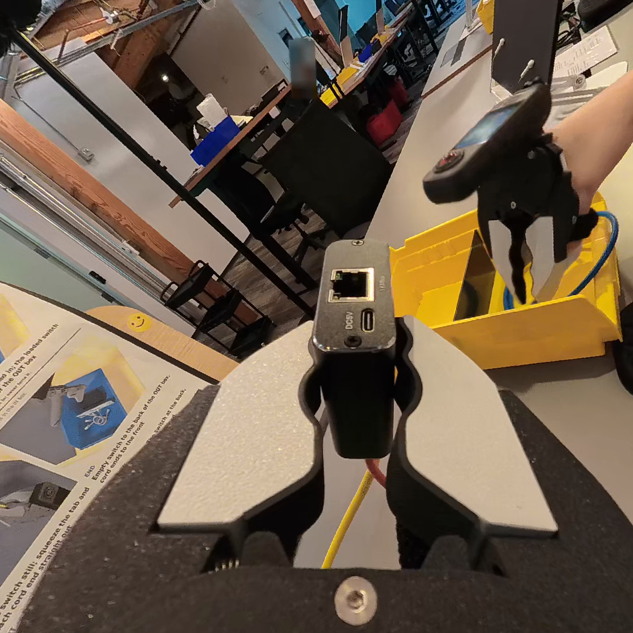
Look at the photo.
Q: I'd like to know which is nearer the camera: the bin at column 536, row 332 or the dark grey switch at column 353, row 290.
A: The dark grey switch
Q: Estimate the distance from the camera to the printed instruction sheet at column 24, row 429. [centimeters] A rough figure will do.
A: 37 cm
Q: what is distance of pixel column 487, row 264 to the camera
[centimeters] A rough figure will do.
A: 51 cm
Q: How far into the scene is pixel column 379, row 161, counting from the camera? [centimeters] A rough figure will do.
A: 163 cm
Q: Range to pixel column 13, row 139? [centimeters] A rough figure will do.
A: 262 cm
